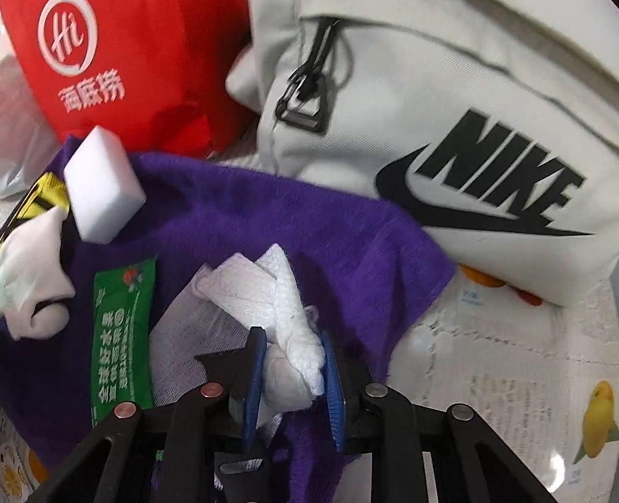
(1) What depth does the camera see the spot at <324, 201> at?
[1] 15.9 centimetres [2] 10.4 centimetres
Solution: [1] 15.9 centimetres
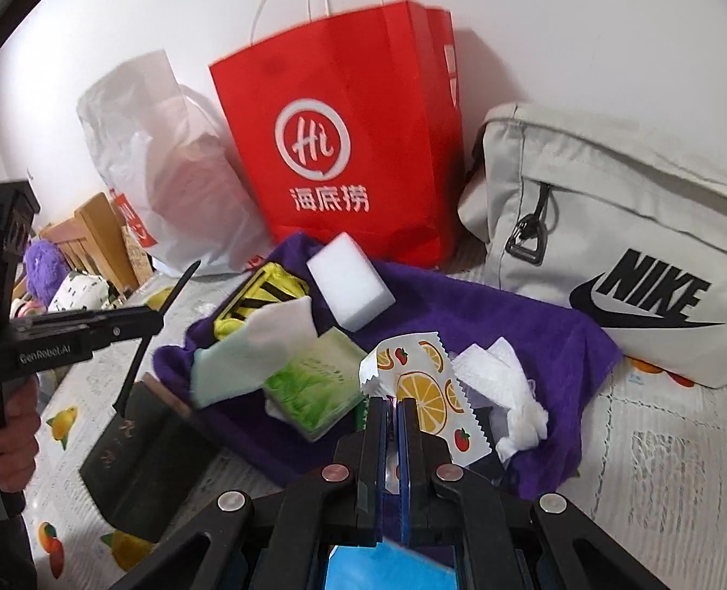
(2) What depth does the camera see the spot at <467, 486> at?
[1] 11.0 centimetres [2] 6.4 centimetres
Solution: [2] 6.4 centimetres
